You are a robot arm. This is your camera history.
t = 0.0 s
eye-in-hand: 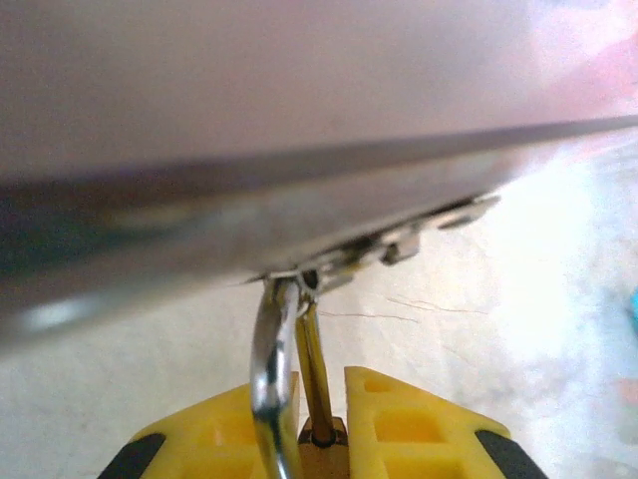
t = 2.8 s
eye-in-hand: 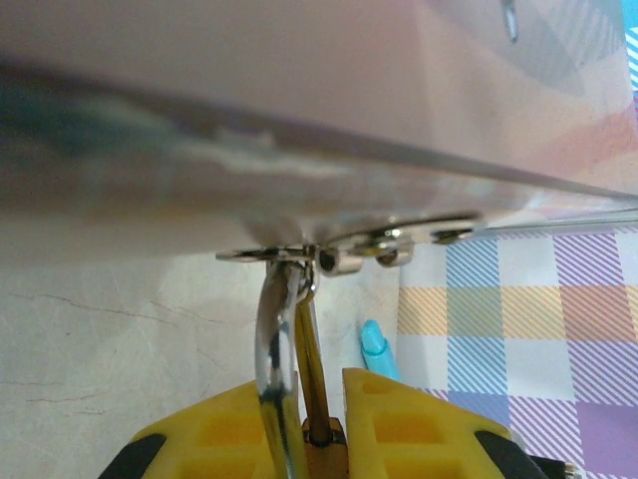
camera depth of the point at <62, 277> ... 132 millimeters
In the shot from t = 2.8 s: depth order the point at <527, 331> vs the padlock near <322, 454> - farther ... the point at <527, 331>
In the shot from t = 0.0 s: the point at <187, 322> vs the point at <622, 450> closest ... the point at <187, 322>
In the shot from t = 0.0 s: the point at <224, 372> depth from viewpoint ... 106 millimeters
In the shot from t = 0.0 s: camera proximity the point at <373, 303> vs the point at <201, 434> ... the point at <201, 434>
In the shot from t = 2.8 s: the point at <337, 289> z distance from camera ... 385 millimeters
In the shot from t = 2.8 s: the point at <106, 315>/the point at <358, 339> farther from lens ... the point at <358, 339>
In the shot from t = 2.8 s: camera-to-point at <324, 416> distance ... 83 millimeters
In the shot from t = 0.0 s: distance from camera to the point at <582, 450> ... 243 millimeters
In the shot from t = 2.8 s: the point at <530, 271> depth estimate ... 659 millimeters
